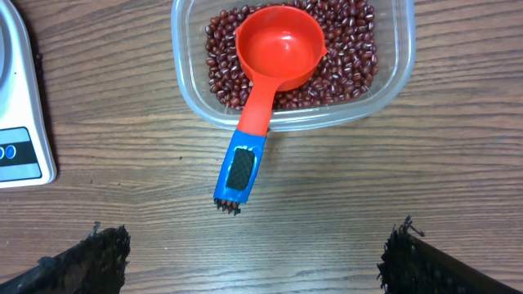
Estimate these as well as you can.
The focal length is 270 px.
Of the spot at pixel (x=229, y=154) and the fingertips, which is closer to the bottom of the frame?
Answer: the fingertips
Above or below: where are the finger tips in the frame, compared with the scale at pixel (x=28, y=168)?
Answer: below
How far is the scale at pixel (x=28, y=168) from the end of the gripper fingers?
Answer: 302 millimetres
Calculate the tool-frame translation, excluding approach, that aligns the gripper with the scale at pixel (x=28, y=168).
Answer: left by 244 millimetres and down by 65 millimetres
